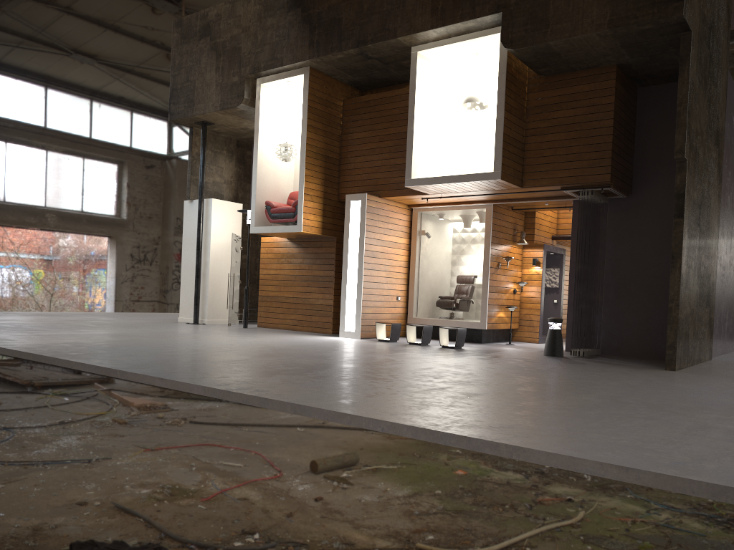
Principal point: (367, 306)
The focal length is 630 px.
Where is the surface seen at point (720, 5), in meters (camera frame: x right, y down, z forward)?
(6.26, -5.33, 11.23)

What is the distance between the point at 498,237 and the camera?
45.5 feet

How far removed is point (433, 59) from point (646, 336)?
6712 mm

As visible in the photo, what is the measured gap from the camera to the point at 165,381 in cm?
639

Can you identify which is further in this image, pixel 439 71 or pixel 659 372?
pixel 439 71

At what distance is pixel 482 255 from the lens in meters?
15.5

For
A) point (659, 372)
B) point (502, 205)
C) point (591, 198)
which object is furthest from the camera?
point (502, 205)

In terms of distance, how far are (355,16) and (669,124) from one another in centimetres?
625

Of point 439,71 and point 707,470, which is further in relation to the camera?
point 439,71

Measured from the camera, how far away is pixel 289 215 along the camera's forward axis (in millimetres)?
13975

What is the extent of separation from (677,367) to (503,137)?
15.6 ft

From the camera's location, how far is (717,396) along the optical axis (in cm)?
702

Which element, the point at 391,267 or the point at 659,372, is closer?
the point at 659,372

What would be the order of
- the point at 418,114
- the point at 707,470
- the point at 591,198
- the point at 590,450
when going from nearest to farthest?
the point at 707,470 < the point at 590,450 < the point at 591,198 < the point at 418,114

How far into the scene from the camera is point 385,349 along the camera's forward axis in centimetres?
1122

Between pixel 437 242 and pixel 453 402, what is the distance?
10038mm

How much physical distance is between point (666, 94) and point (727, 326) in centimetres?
567

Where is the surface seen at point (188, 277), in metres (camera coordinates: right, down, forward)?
(-4.66, -0.76, 16.61)

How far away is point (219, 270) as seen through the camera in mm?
16383

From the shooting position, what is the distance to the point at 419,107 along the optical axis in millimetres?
12284

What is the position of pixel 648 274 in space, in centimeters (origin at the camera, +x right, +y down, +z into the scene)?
(522, -60, 1179)

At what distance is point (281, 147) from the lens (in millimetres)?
14093

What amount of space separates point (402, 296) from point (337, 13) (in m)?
6.14
